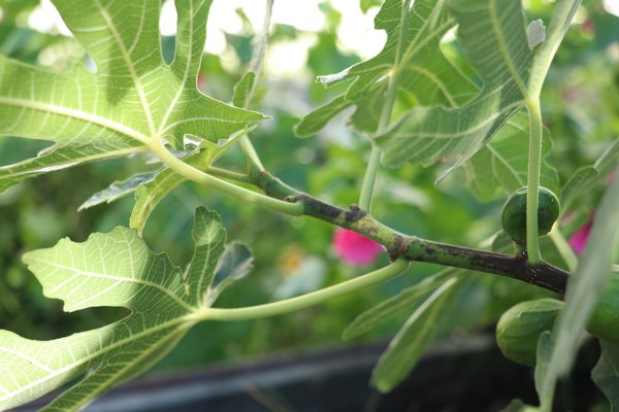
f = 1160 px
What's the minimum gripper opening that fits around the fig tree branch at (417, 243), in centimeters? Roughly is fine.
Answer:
About 1 centimeter
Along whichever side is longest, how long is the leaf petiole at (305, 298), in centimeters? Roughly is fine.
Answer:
About 10 centimeters
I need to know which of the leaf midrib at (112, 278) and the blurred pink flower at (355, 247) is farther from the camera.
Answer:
The blurred pink flower
